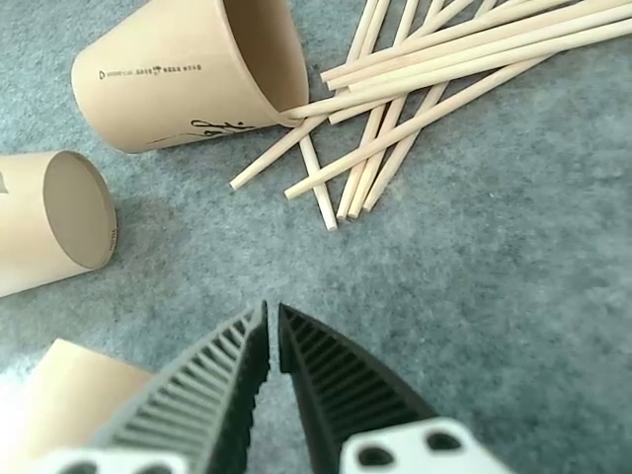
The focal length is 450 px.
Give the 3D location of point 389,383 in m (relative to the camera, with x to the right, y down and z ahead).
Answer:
(0.017, 0.031, 0.091)

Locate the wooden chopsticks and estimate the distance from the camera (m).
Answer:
(426,88), 0.172 m

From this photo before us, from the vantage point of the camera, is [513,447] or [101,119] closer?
[513,447]

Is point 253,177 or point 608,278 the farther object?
point 253,177

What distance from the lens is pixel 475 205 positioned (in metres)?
0.151

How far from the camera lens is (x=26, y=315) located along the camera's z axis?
181 mm

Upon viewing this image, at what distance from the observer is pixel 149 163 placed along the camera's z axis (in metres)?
0.193

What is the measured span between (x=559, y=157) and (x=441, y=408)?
9.0 cm

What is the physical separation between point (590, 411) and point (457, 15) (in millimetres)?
148

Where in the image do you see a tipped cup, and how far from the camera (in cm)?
(188,70), 15.0 cm

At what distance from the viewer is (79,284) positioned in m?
0.180

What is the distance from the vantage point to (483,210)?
0.150m

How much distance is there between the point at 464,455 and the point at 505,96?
132mm

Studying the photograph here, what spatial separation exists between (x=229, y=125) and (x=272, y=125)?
0.024 m

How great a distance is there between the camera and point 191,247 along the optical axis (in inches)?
6.80

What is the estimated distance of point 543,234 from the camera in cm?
14.4

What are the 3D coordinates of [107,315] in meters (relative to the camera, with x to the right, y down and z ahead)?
(-0.076, 0.032, 0.171)

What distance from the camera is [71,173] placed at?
0.510ft

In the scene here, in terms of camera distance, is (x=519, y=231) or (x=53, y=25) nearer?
(x=519, y=231)
